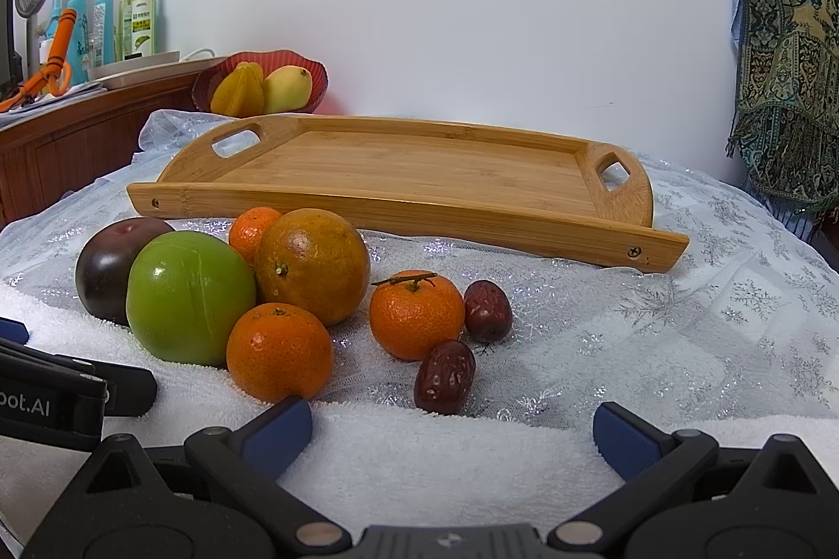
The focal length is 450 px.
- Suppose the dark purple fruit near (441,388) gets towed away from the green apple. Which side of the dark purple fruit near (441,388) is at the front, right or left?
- Right
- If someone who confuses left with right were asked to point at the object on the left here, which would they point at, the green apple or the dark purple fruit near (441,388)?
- The dark purple fruit
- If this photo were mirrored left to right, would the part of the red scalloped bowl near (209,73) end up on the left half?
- No
